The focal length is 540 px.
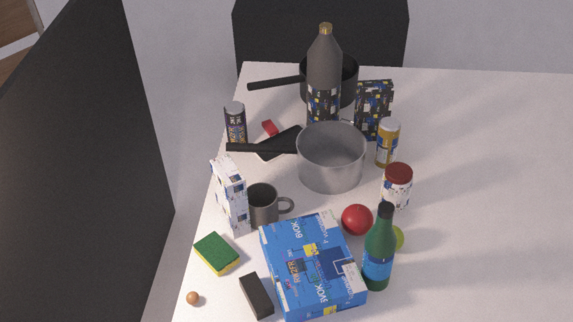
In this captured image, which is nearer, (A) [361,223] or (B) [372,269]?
(B) [372,269]

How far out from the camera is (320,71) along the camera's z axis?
1308 millimetres

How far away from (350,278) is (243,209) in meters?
0.268

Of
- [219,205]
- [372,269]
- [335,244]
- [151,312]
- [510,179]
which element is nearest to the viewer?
[372,269]

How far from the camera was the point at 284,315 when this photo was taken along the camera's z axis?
1049mm

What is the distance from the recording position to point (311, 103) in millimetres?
1393

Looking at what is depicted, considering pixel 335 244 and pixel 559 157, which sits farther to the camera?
pixel 559 157

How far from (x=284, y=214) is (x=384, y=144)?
0.959 ft

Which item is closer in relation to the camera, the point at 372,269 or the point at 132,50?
the point at 372,269

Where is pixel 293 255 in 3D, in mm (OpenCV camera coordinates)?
(15, 195, 1113)

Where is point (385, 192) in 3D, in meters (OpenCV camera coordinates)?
(0.225, 0.072, 1.225)

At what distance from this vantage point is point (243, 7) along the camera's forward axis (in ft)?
8.352

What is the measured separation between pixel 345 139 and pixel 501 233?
1.412 ft

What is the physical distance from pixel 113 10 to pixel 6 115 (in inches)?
23.44

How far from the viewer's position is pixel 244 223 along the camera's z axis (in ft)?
3.918

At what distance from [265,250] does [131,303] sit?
0.902m

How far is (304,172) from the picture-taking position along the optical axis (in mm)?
1291

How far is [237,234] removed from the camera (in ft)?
3.963

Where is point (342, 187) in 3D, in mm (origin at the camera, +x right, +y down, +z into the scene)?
(133, 63, 1290)

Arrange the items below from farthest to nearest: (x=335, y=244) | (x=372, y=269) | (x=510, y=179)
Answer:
(x=510, y=179)
(x=335, y=244)
(x=372, y=269)

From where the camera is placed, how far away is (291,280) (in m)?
1.070

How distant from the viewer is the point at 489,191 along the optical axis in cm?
130.0

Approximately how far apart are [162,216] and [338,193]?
103.7 centimetres
